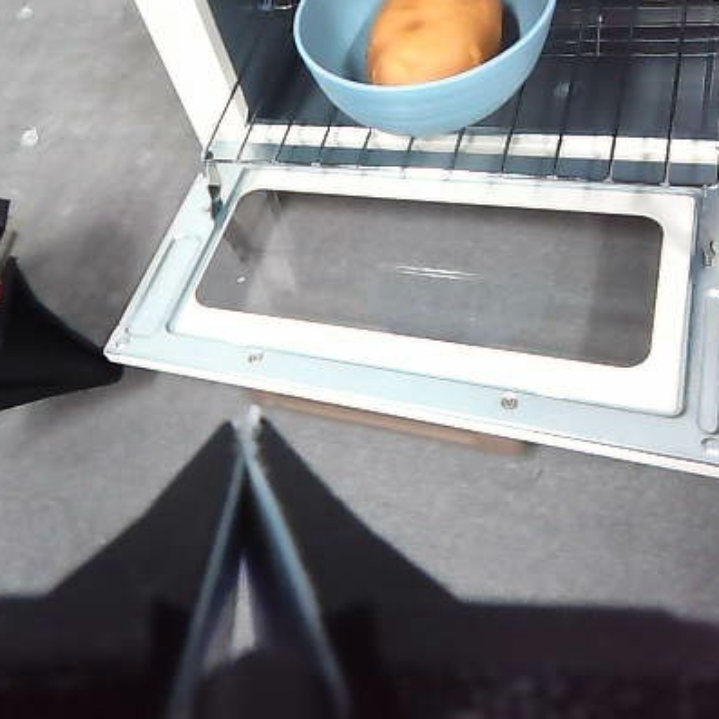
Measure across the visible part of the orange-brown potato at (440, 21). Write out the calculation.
Actual size ~ 6.1 cm
Opposite edges: (371, 36), (502, 9)
Size in pixels = sqrt((502 - 371)**2 + (36 - 9)**2) = 134 px
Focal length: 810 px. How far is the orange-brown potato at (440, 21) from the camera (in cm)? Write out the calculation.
Depth = focal length * actual size / size in pixels = 810 * 6.1 / 134 = 36.9 cm
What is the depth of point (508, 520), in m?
0.36
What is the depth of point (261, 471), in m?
0.11
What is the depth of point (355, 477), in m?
0.40
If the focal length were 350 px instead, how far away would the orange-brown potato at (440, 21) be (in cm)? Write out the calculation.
Depth = focal length * actual size / size in pixels = 350 * 6.1 / 134 = 15.9 cm
